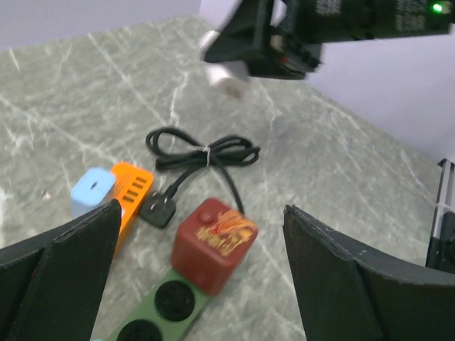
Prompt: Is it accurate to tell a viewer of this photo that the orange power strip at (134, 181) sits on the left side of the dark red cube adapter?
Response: yes

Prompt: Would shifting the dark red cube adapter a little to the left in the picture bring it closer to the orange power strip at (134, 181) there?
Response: yes

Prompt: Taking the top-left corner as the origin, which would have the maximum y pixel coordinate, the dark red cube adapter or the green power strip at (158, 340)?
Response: the green power strip

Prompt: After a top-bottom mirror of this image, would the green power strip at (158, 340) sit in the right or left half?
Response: left

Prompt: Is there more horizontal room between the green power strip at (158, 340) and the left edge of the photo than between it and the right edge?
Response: no

